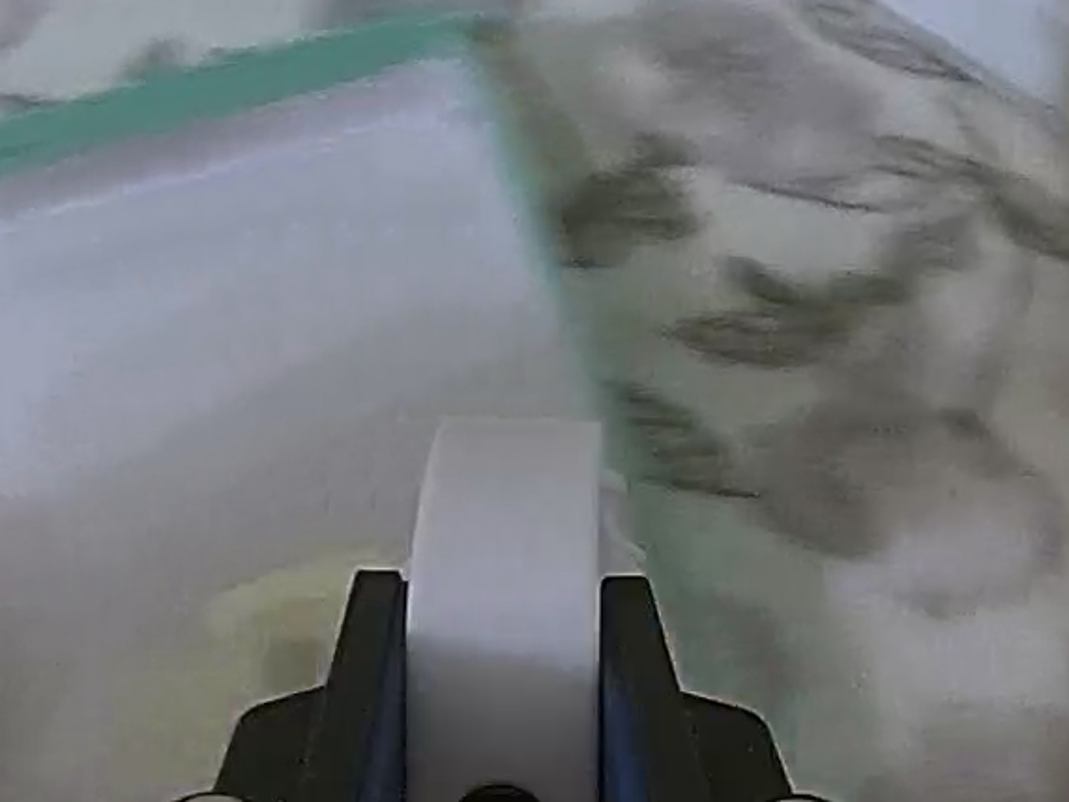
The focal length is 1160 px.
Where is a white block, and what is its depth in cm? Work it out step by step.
Position in the image: (500, 634)
Edges: (407, 643), (596, 643)
Apparent span = 596 - 407 = 189 px
Physical span ~ 1.8 cm
Depth = focal length * physical span / apparent span = 1160 * 1.8 / 189 = 11.0 cm
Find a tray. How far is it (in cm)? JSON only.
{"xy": [19, 137], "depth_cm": 24.4}
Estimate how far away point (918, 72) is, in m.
0.28
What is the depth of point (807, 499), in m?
0.22
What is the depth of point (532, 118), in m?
0.27
